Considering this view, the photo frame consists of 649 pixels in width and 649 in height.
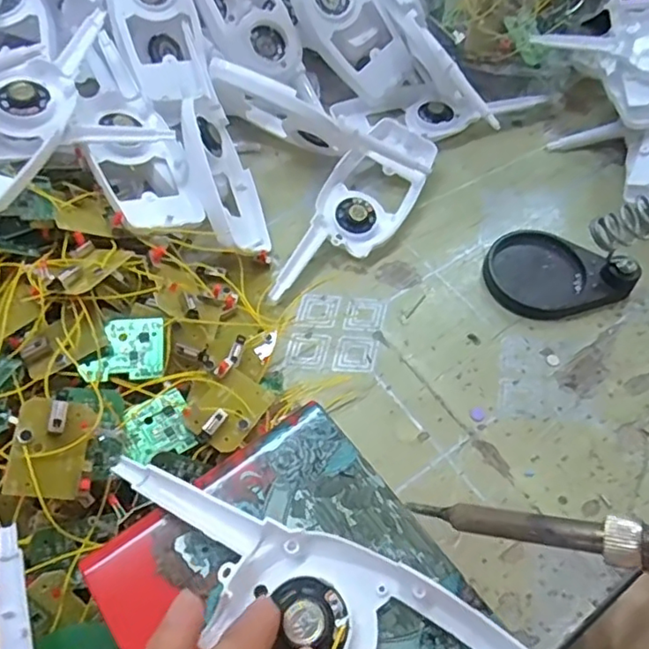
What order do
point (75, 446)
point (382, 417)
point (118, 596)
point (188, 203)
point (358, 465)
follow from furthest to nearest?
point (188, 203), point (382, 417), point (75, 446), point (358, 465), point (118, 596)

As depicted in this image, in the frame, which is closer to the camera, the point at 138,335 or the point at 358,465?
the point at 358,465

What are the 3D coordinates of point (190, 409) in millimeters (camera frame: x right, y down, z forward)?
(-68, 43, 302)

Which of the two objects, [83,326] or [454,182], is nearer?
[83,326]

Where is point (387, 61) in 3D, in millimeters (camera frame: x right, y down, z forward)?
(49, -204, 463)

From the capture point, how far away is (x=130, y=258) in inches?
13.26

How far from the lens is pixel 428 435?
0.339m

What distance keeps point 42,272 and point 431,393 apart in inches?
8.92

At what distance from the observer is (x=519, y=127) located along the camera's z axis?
487mm

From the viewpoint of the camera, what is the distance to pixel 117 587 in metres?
0.209

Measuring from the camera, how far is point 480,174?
0.458 meters

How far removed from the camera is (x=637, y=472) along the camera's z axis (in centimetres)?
32.8

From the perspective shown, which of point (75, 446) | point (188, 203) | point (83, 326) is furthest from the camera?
point (188, 203)

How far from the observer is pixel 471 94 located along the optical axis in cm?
42.9

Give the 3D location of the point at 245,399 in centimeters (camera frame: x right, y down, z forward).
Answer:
(-4.2, 4.0, 31.4)

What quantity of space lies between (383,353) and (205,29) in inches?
10.62

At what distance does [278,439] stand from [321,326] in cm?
14.6

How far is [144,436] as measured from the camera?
0.970ft

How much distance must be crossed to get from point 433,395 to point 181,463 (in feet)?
0.492

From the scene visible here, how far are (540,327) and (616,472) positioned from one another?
97 mm

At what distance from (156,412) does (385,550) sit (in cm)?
14.4

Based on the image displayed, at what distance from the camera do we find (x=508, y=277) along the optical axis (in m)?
0.393
